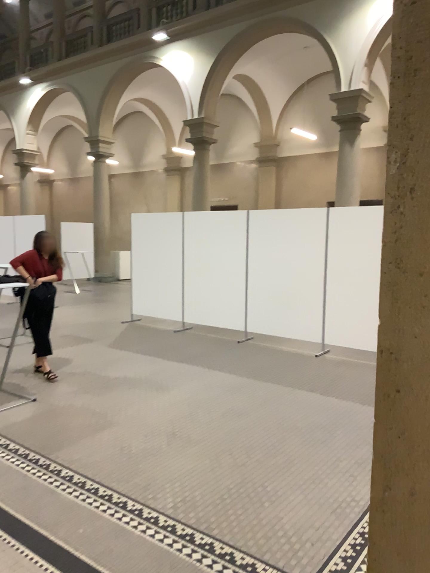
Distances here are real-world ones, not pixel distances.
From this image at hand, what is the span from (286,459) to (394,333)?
113 inches

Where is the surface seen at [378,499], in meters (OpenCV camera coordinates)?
(0.26, 0.34, 0.75)

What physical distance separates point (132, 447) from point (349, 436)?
5.42 ft

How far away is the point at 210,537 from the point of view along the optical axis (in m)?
2.44

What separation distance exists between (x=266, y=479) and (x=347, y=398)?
1.76 meters

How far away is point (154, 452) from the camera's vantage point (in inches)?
133

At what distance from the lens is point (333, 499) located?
9.20 feet

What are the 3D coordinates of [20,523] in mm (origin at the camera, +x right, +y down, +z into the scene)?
(-1024, 1286, 2523)

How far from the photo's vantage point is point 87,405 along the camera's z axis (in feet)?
14.1

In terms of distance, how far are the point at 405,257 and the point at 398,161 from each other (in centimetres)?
14

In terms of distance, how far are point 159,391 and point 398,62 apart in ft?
14.0

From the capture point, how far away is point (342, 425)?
3.90m

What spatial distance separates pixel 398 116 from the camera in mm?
692

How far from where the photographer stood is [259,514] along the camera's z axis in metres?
2.65

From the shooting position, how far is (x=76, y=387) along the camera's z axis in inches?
188

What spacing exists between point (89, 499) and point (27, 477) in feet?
1.73

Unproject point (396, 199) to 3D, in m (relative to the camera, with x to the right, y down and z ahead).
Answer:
(0.27, -0.12, 0.71)

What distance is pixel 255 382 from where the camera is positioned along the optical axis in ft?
16.3
